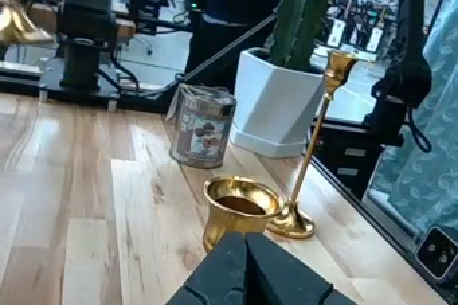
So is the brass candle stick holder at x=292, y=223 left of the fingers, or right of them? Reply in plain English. To bring the tool in line with the brass candle stick holder at x=292, y=223, nudge it right.
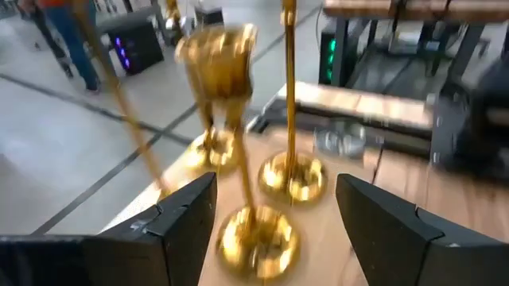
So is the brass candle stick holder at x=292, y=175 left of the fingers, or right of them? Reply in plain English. To bring the tool in line with the brass candle stick holder at x=292, y=175, nudge it right.
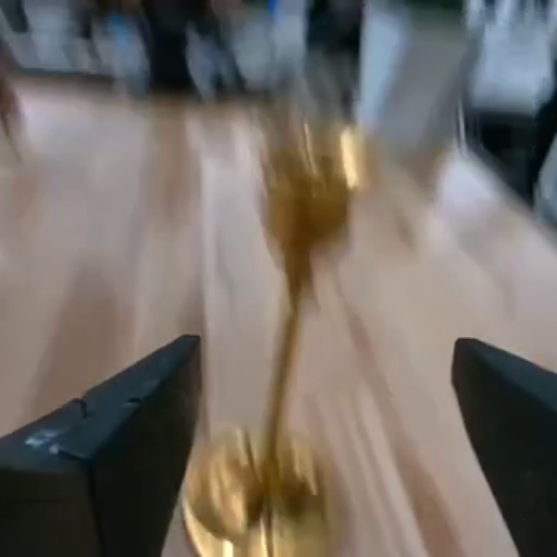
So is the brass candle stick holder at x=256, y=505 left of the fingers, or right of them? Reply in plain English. To bring the tool in line with the brass candle stick holder at x=256, y=505, nudge it left.
